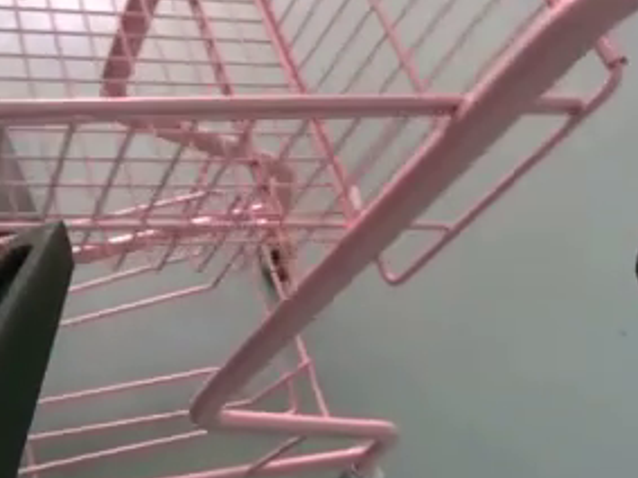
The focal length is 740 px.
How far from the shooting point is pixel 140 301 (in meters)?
1.046

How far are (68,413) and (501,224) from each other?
2.765ft

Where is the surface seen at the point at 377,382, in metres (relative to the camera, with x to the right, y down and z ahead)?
(0.089, 0.219, 1.122)

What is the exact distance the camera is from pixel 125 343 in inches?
39.54

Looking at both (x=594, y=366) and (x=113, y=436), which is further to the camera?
(x=594, y=366)

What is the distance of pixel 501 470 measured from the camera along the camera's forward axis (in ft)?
3.606

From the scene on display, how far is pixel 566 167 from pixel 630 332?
1.243 ft

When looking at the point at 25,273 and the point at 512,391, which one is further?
the point at 512,391

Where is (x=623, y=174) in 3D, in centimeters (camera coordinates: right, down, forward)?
(63.7, -13.1, 159.0)

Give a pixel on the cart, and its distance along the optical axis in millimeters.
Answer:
(479, 104), 339 millimeters

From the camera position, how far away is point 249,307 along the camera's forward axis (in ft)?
3.552

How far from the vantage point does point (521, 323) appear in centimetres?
127.3

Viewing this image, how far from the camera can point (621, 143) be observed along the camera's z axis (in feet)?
5.418

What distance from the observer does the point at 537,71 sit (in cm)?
32.3

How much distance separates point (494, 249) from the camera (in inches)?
53.31

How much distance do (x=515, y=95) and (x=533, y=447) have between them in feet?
3.030

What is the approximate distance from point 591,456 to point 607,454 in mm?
31
